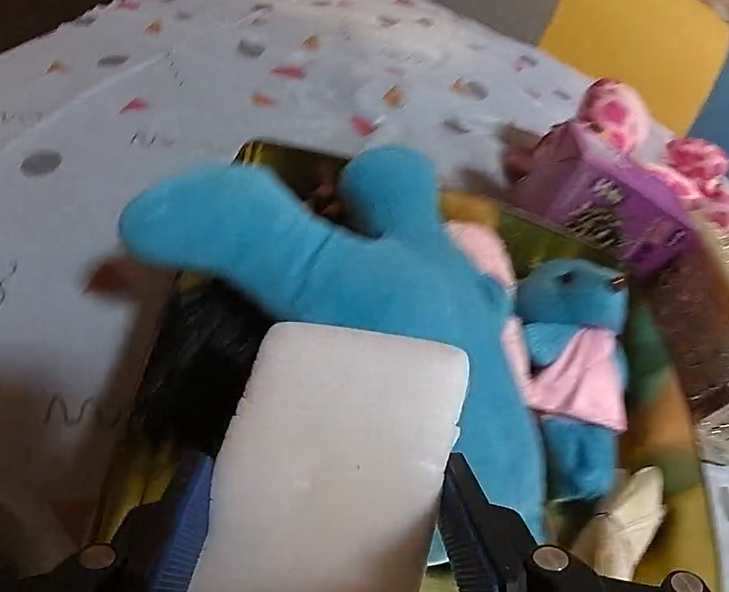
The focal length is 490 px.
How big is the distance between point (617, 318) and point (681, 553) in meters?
0.145

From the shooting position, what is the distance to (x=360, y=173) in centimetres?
23.2

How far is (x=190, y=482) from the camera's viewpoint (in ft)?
0.307

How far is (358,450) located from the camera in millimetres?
112

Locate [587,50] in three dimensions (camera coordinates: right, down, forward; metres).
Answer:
(0.481, -0.526, 0.862)

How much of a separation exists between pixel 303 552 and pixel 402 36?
0.659 metres

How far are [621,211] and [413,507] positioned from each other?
11.57 inches

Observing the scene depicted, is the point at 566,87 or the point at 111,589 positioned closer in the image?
the point at 111,589

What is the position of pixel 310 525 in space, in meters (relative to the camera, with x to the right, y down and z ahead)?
(-0.012, 0.052, 0.102)

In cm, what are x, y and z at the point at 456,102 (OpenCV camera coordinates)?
(10.8, -22.3, 52.4)

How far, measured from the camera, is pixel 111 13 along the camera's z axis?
47.5 centimetres

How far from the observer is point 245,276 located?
171 millimetres

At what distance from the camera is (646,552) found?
22.3 cm

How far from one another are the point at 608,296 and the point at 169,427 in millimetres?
236

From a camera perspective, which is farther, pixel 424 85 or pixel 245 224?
pixel 424 85

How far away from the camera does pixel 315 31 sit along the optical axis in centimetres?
54.7

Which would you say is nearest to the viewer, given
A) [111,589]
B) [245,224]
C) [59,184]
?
[111,589]

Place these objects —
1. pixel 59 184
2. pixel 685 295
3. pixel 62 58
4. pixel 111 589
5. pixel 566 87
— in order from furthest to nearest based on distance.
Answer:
1. pixel 566 87
2. pixel 62 58
3. pixel 685 295
4. pixel 59 184
5. pixel 111 589

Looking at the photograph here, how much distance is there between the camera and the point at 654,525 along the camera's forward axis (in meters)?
0.213

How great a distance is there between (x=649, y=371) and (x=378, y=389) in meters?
0.242

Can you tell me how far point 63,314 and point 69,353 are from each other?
25 mm

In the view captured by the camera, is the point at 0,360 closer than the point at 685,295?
Yes

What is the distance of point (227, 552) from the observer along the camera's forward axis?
9.8 centimetres
